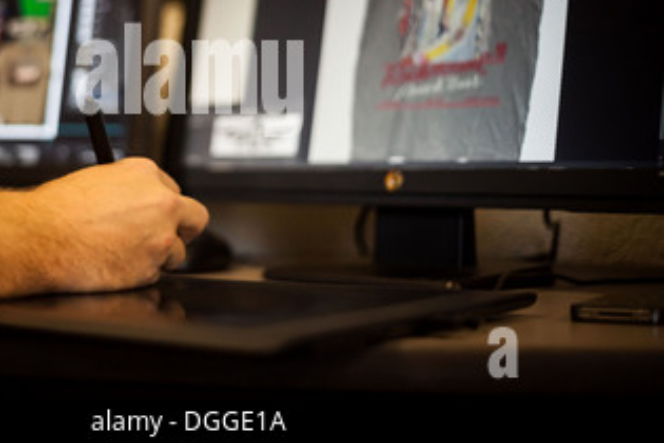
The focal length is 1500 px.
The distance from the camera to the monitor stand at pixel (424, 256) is 1182mm.
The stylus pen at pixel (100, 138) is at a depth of 1113mm.
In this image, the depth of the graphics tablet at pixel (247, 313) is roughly 843mm.
